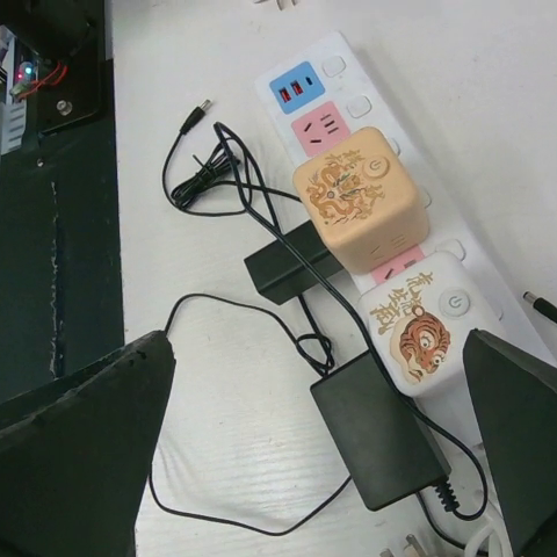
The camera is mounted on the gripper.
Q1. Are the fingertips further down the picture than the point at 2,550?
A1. No.

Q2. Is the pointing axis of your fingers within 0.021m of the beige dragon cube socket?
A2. No.

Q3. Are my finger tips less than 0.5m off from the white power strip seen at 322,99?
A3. Yes.

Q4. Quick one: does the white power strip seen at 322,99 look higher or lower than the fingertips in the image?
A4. Higher.

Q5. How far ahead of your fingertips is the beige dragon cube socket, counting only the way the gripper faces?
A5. 0.125m.

